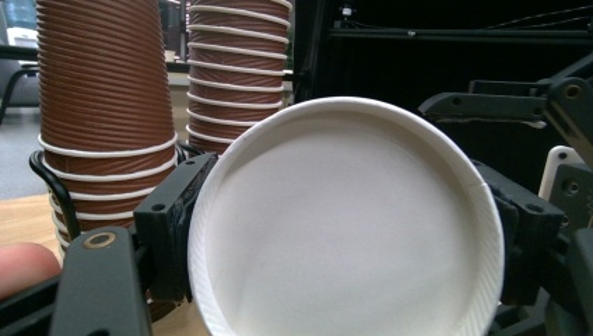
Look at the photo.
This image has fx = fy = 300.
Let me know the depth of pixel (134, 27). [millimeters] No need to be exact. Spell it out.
one hundred eighty-six millimetres

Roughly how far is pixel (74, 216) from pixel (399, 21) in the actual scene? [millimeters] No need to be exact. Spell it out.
one thousand five hundred twelve millimetres

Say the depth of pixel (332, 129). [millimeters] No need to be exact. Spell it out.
eighty-nine millimetres

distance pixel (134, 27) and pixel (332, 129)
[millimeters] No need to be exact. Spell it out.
one hundred sixty-five millimetres

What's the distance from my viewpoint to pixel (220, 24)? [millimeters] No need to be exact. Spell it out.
two hundred thirty-seven millimetres

